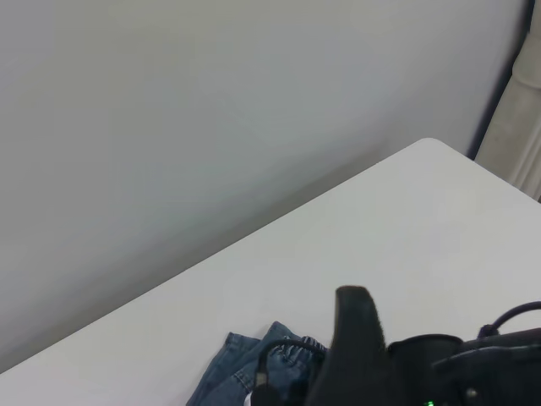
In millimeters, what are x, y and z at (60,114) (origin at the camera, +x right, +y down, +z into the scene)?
(-232, -102, 562)

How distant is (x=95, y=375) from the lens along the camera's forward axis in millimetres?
664

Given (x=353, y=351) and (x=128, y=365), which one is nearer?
(x=353, y=351)

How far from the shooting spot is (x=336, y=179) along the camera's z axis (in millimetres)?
1055

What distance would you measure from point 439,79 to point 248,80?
0.525m

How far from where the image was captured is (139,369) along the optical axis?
67.0 centimetres

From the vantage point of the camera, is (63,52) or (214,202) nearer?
(63,52)

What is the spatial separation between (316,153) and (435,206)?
229 mm

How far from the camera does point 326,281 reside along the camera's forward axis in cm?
77.2

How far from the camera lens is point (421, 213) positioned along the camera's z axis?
87.5 cm

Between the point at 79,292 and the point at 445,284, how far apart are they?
1.763 feet

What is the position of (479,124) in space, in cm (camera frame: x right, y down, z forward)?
(53.2, -22.1, 136.5)

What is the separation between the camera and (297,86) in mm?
790

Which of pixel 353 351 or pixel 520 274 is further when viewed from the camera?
pixel 520 274

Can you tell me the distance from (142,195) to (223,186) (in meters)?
0.147

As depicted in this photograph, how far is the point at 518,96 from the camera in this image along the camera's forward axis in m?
1.246

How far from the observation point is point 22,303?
0.702m

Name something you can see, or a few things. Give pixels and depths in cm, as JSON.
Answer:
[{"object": "pants", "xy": [228, 372], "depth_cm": 65.4}, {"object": "grey wall", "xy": [212, 101], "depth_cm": 69.4}]
